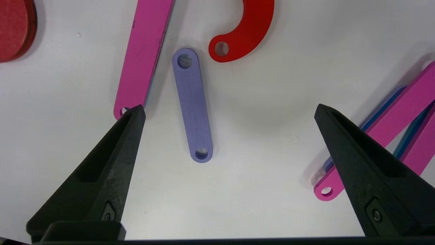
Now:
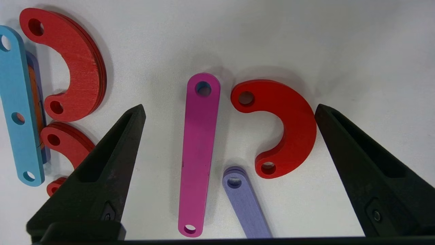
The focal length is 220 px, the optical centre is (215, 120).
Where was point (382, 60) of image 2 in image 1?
out of view
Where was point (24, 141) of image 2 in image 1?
out of view
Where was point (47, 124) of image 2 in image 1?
out of view
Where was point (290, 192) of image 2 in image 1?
[238, 88]
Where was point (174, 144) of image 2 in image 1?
[128, 9]
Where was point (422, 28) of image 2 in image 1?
out of view
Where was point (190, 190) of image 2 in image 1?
[136, 60]
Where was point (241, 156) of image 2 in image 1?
[196, 37]
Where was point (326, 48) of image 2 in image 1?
out of view
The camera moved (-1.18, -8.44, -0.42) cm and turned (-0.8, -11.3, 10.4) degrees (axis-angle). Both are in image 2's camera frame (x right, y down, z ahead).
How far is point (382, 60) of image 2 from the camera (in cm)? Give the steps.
Match in image 1: out of view, so can't triangulate
Depth by eye ~ 12.1 cm
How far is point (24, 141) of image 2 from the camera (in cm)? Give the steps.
Match in image 1: out of view, so can't triangulate
Depth by eye ~ 15.9 cm
